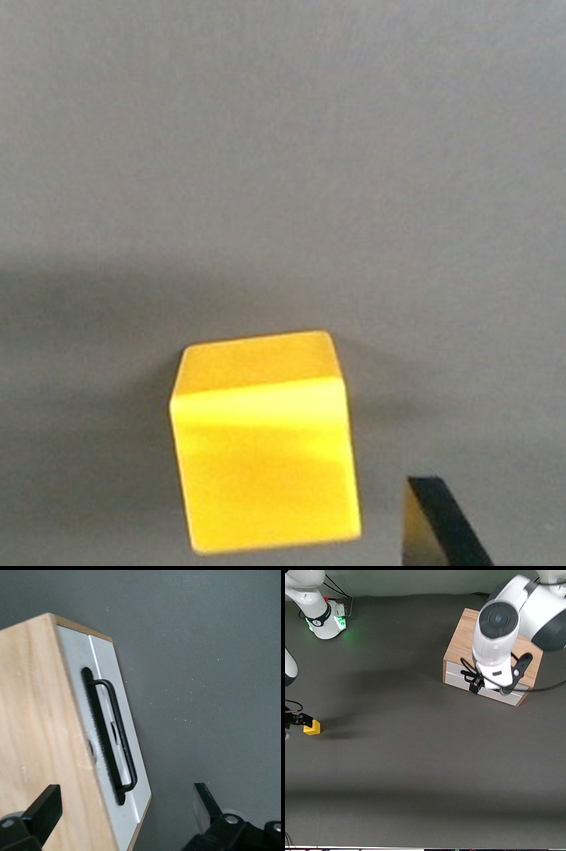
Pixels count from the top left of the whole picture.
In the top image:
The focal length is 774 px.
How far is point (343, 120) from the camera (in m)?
0.26
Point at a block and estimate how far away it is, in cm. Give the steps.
Position in the image: (259, 441)
Opposite edges: (176, 453), (350, 433)
Size in pixels = √((350 − 176)² + (453 − 433)²) = 175 px
Physical size ≈ 4.8 cm
Distance from the camera = focal length × physical size ÷ size in pixels = 774 × 4.8 ÷ 175 = 21.2 cm
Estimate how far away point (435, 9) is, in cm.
24.9
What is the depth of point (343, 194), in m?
0.26
